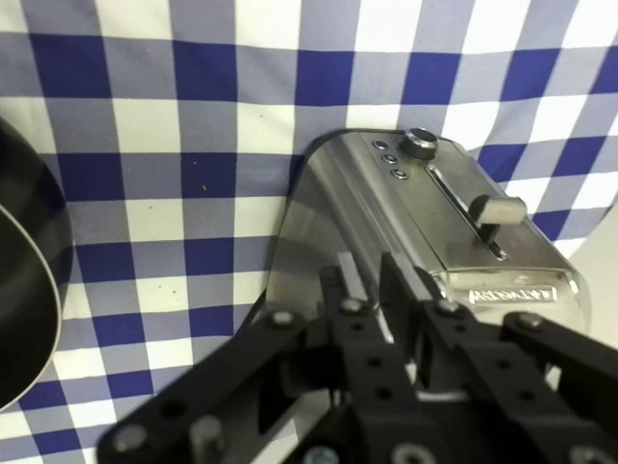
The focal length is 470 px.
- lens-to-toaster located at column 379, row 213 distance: 0.282 m
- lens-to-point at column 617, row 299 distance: 0.579 m
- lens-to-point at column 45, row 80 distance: 0.303 m
